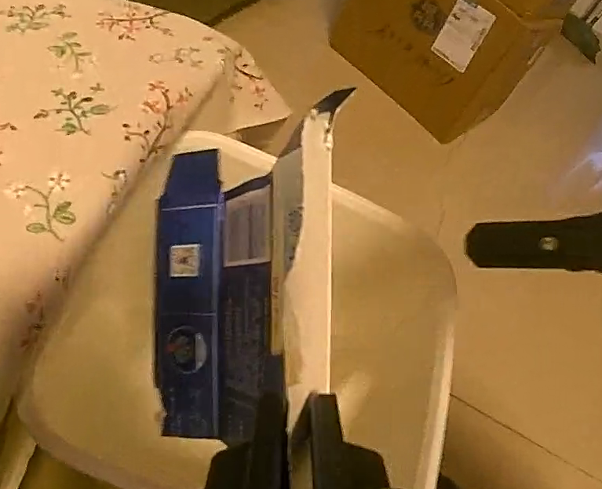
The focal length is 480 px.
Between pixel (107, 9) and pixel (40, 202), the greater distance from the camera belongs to pixel (107, 9).
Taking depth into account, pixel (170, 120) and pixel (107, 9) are 119 millimetres apart.
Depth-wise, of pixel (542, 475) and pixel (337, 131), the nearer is pixel (542, 475).
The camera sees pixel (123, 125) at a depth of 227 millimetres.
